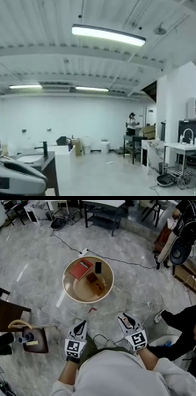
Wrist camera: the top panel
- the spot at (178,68) or the spot at (169,26) nearer camera: the spot at (169,26)
- depth margin the spot at (105,130) over the spot at (51,41): 8.7 feet
- camera-to-spot at (61,32) distance: 9.0 feet
